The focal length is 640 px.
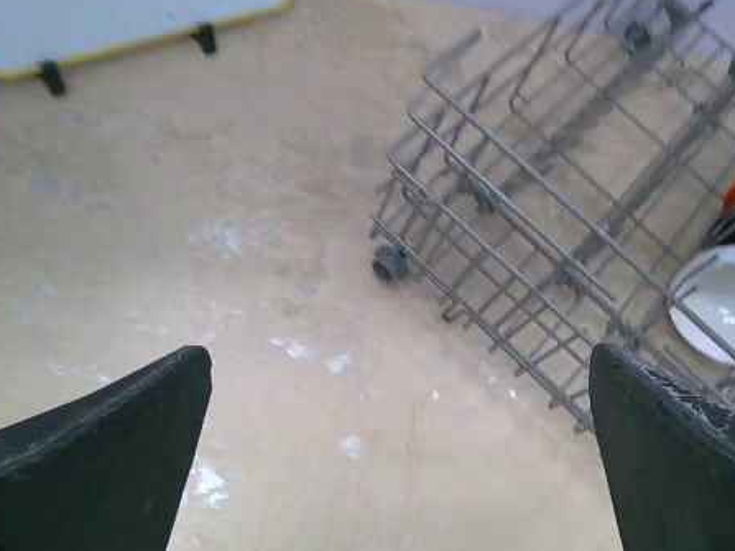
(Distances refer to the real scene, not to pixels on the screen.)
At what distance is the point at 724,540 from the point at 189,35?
26.90 inches

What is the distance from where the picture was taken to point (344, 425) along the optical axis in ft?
1.75

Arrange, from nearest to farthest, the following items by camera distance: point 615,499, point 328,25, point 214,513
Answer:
point 615,499 → point 214,513 → point 328,25

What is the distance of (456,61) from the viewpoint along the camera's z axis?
71.3 cm

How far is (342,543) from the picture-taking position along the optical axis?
497 mm

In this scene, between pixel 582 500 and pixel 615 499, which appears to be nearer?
pixel 615 499

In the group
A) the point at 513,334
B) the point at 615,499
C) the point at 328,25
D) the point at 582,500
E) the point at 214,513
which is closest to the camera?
the point at 615,499

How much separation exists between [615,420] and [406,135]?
0.55 m

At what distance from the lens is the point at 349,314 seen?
22.46 inches

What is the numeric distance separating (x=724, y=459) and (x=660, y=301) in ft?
1.92

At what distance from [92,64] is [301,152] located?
214 mm

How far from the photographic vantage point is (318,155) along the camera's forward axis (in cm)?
63.2

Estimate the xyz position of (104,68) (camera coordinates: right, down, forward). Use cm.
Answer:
(-25.1, -19.9, 63.1)

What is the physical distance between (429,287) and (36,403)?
328 mm

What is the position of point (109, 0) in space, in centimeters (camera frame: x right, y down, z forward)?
(-23.3, -25.0, 59.4)

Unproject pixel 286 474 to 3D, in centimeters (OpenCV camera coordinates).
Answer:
(-6.1, 15.4, 51.1)

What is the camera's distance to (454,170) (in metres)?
0.61

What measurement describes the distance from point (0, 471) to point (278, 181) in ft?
1.78

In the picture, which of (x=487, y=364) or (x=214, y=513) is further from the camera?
(x=487, y=364)

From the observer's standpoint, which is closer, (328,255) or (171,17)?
(328,255)

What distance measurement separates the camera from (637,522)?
0.11m

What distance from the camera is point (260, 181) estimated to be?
1.999ft

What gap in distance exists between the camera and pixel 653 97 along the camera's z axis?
73.8 centimetres
